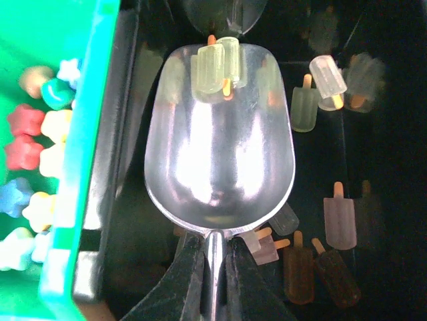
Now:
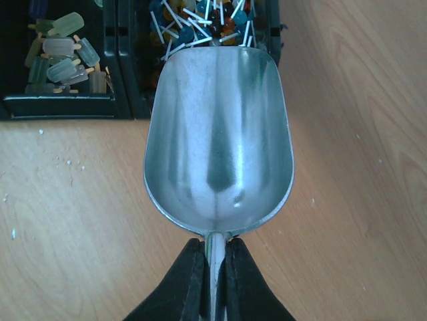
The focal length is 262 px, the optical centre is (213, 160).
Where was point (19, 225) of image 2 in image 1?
out of view
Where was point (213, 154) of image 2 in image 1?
moved
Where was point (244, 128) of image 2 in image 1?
moved
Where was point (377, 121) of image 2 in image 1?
out of view
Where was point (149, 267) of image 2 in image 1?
out of view
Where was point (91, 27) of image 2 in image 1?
hidden
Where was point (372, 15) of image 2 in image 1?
out of view
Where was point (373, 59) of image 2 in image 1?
out of view
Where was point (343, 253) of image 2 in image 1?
out of view
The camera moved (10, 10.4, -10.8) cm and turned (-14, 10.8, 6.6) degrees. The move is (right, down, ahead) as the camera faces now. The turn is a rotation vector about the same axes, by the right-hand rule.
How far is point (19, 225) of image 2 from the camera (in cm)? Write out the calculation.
In image 1: out of view, so can't triangulate
Estimated depth ≈ 25.9 cm
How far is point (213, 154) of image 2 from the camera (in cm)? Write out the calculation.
In image 1: it moved, so can't triangulate
Estimated depth ≈ 11.2 cm
